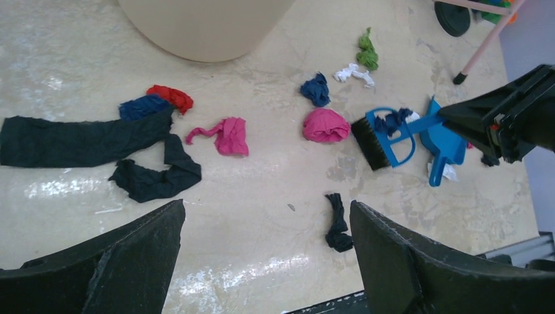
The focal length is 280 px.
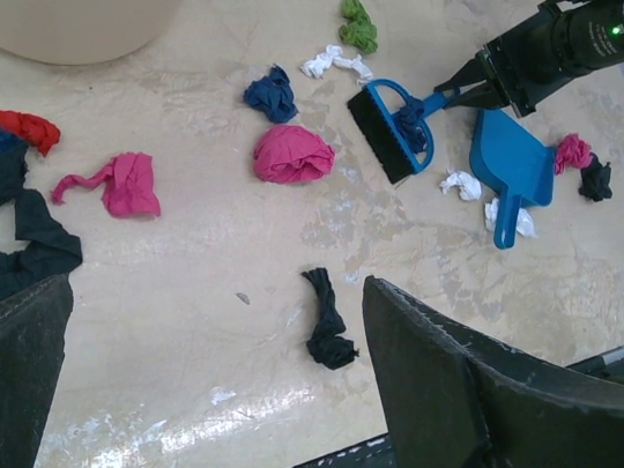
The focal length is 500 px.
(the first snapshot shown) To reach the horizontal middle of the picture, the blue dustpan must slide left.
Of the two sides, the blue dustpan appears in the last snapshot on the right.
